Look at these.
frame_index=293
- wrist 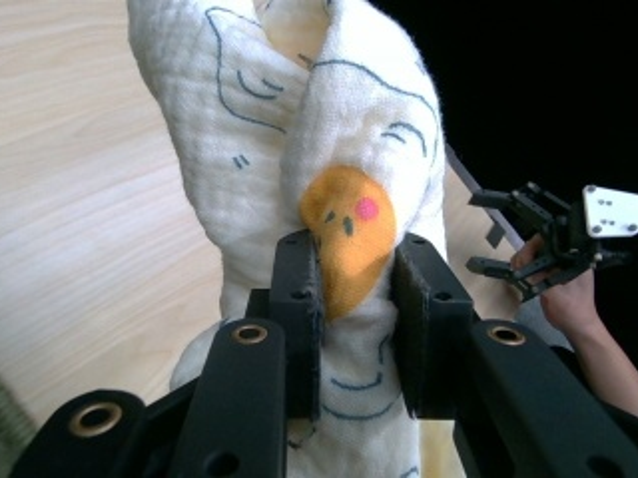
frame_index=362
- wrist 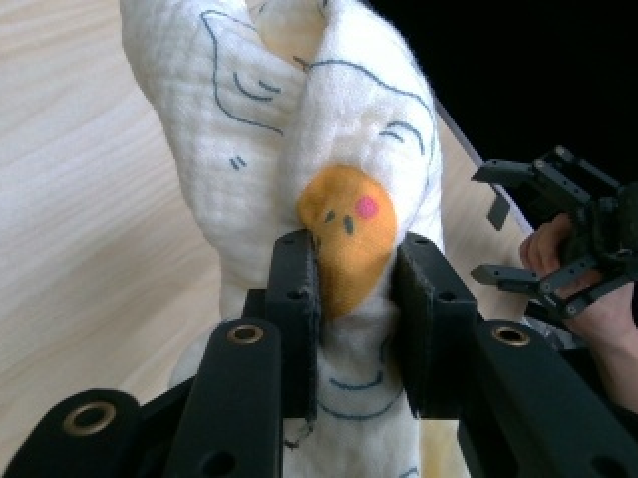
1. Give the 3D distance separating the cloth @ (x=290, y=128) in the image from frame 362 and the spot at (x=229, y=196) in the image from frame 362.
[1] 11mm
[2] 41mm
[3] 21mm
[3]
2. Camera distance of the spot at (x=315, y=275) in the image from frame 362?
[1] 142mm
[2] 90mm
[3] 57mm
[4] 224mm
[2]
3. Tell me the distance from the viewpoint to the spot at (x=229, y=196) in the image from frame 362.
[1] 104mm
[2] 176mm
[1]
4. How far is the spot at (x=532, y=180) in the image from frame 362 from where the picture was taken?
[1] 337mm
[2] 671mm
[1]
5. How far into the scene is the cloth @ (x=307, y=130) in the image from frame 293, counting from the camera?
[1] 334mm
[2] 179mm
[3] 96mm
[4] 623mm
[3]
